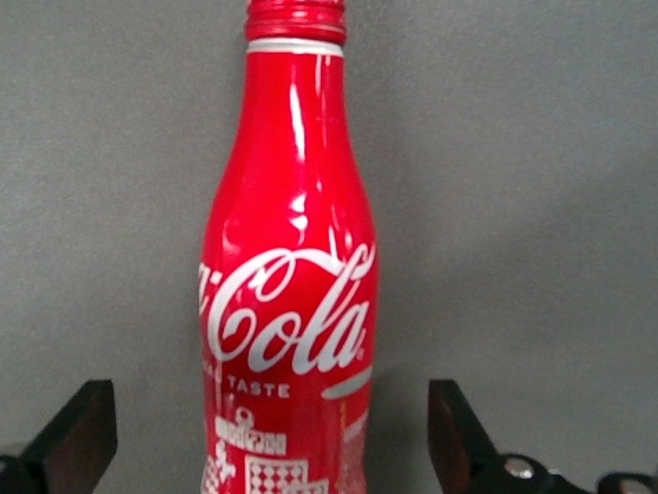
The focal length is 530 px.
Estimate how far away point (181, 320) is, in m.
0.186
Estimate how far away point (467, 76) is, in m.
0.173
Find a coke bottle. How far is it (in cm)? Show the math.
Position in the image: (289, 289)
Opposite edges: (202, 251), (376, 251)
Apparent span = 376 - 202 = 174 px
Real span ≈ 4.7 cm
Distance from the camera = focal length · real span / apparent span = 530 · 4.7 / 174 = 14.3 cm
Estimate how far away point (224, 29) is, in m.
0.172
